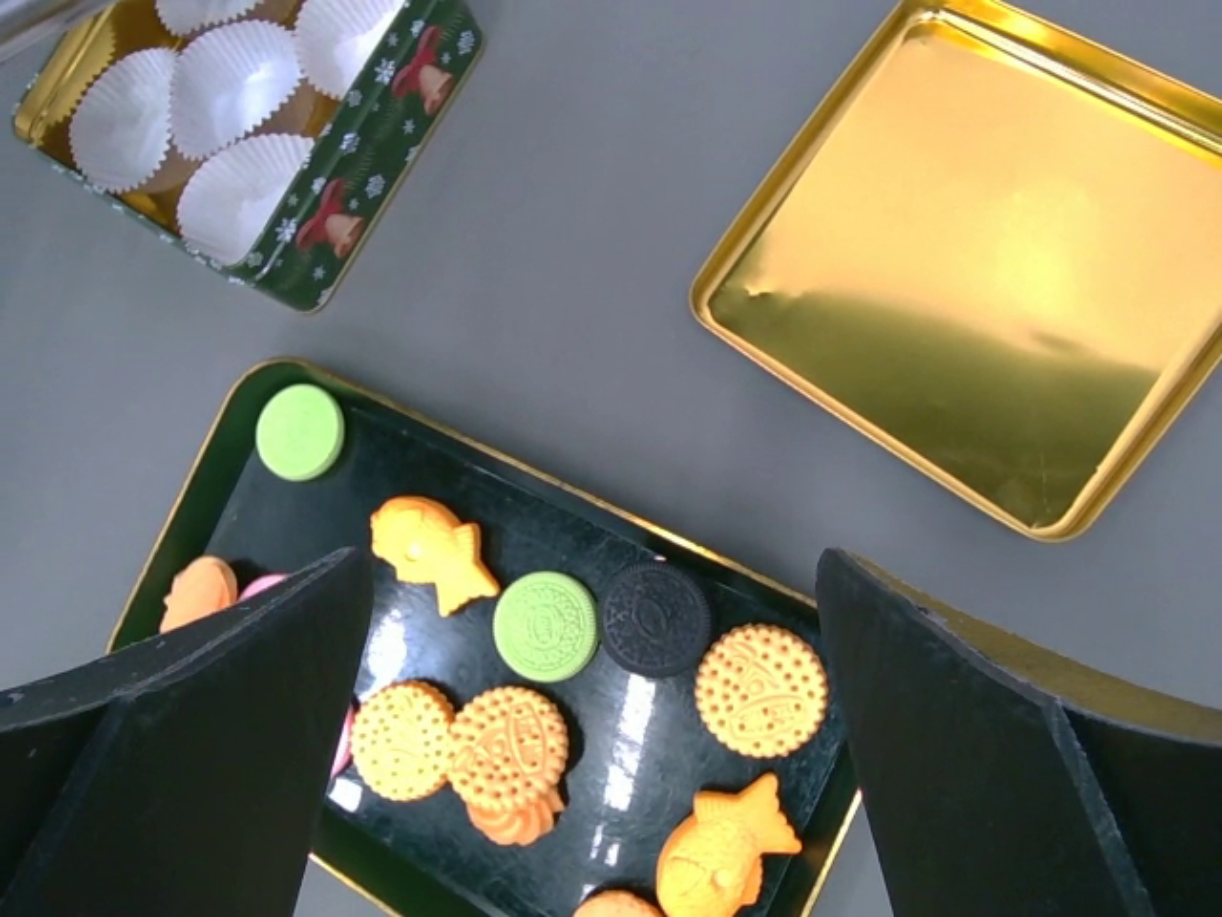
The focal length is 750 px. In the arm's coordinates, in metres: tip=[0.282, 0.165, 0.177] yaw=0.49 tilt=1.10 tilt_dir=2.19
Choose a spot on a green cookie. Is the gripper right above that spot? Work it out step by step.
Green cookie: at (545, 629)
Going straight down, the gripper lands at: (687, 597)
Offset right in the picture ≈ -0.058 m
Offset up in the picture ≈ -0.013 m
Picture right, in the arm's axes = (cos(yaw), sin(yaw)) = (cos(0.49), sin(0.49)) = (0.882, 0.471)
Picture up, in the arm's axes = (-sin(yaw), cos(yaw)) = (-0.471, 0.882)
Move = offset right · picture right + offset up · picture up = -0.058 · (0.882, 0.471) + (-0.013) · (-0.471, 0.882) = (-0.045, -0.039) m
New position = tip + move = (0.282, 0.165) + (-0.045, -0.039) = (0.237, 0.126) m
Length of the move = √((-0.045)² + (-0.039)²) = 0.060 m
Lined up (within 0.02 m)? 0.060 ≥ 0.02, so no
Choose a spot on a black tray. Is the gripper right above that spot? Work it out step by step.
Black tray: at (642, 753)
Going straight down, the gripper lands at: (687, 597)
Offset right in the picture ≈ -0.020 m
Offset up in the picture ≈ -0.061 m
Picture right, in the arm's axes = (cos(yaw), sin(yaw)) = (cos(0.49), sin(0.49)) = (0.882, 0.471)
Picture up, in the arm's axes = (-sin(yaw), cos(yaw)) = (-0.471, 0.882)
Move = offset right · picture right + offset up · picture up = -0.020 · (0.882, 0.471) + (-0.061) · (-0.471, 0.882) = (0.011, -0.063) m
New position = tip + move = (0.282, 0.165) + (0.011, -0.063) = (0.293, 0.102) m
Length of the move = √(0.011² + (-0.063)²) = 0.064 m
Lined up (within 0.02 m)? 0.064 ≥ 0.02, so no
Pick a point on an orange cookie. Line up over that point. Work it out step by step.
Orange cookie: at (760, 682)
Going straight down, the gripper lands at: (687, 597)
Offset right in the picture ≈ 0.027 m
Offset up in the picture ≈ -0.032 m
Picture right, in the arm's axes = (cos(yaw), sin(yaw)) = (cos(0.49), sin(0.49)) = (0.882, 0.471)
Picture up, in the arm's axes = (-sin(yaw), cos(yaw)) = (-0.471, 0.882)
Move = offset right · picture right + offset up · picture up = 0.027 · (0.882, 0.471) + (-0.032) · (-0.471, 0.882) = (0.039, -0.016) m
New position = tip + move = (0.282, 0.165) + (0.039, -0.016) = (0.321, 0.149) m
Length of the move = √(0.039² + (-0.016)²) = 0.042 m
Lined up before the move (within 0.02 m)? 0.042 ≥ 0.02, so no
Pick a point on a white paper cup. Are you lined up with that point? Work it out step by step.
White paper cup: at (231, 199)
Going straight down, the gripper lands at: (687, 597)
Offset right in the picture ≈ -0.209 m
Offset up in the picture ≈ 0.183 m
Picture right, in the arm's axes = (cos(yaw), sin(yaw)) = (cos(0.49), sin(0.49)) = (0.882, 0.471)
Picture up, in the arm's axes = (-sin(yaw), cos(yaw)) = (-0.471, 0.882)
Move = offset right · picture right + offset up · picture up = -0.209 · (0.882, 0.471) + 0.183 · (-0.471, 0.882) = (-0.271, 0.063) m
New position = tip + move = (0.282, 0.165) + (-0.271, 0.063) = (0.011, 0.228) m
Length of the move = √((-0.271)² + 0.063²) = 0.278 m
Lined up (within 0.02 m)? 0.278 ≥ 0.02, so no
